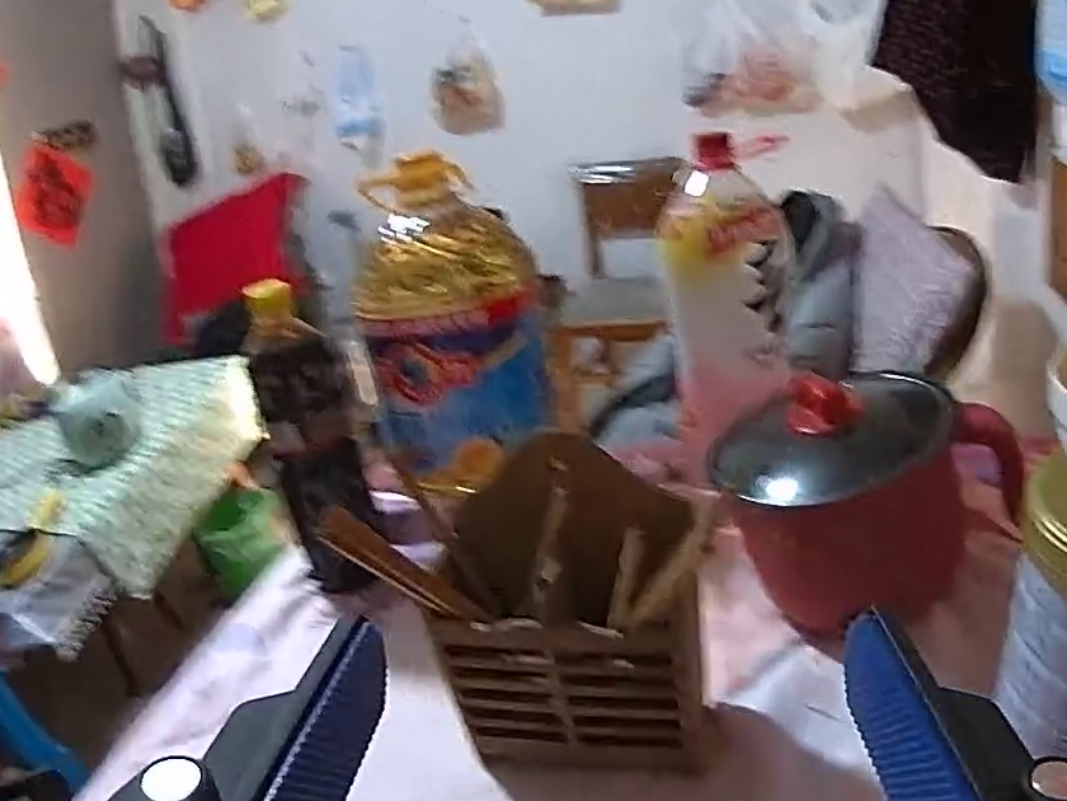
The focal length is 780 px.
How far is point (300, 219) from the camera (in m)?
2.82
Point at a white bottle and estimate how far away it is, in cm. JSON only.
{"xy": [724, 239], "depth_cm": 56.4}
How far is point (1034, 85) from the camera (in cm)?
104.0
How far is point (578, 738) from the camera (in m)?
0.43
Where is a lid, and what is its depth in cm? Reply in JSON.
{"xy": [830, 440], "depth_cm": 47.8}
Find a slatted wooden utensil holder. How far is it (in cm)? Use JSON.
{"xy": [548, 693], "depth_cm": 41.8}
